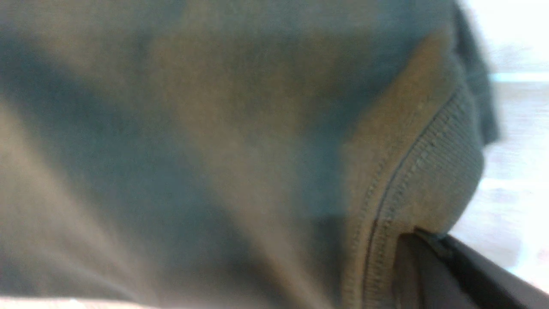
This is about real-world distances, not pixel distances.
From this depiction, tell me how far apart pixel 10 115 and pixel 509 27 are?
183mm

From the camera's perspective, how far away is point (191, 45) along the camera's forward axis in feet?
0.45

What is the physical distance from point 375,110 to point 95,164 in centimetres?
10.8

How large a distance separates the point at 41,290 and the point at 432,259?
0.17 meters

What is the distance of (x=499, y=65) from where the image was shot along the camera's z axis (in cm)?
13.5

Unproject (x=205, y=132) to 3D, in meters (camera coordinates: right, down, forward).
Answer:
(-0.029, -0.011, 0.145)

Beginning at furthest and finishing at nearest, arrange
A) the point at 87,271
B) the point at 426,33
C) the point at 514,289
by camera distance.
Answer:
1. the point at 87,271
2. the point at 426,33
3. the point at 514,289

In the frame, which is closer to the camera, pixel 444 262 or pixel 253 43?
pixel 444 262

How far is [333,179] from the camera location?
14.3 centimetres

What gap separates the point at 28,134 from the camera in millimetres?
150

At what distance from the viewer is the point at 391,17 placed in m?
0.13

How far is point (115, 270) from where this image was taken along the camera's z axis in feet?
0.54

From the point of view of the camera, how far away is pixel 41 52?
14.1 cm

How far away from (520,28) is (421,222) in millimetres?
76

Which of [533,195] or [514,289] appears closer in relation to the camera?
[514,289]

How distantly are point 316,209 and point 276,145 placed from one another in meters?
0.03

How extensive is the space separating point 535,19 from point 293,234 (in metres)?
0.11

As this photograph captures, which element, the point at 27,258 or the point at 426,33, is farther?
the point at 27,258

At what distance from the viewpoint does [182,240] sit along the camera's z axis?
15.9 centimetres

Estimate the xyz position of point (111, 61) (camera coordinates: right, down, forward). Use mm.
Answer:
(-62, -36, 141)

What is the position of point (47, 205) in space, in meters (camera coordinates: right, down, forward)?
(-0.095, 0.018, 0.158)

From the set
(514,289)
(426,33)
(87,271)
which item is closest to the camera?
(514,289)

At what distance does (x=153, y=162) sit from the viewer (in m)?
0.15
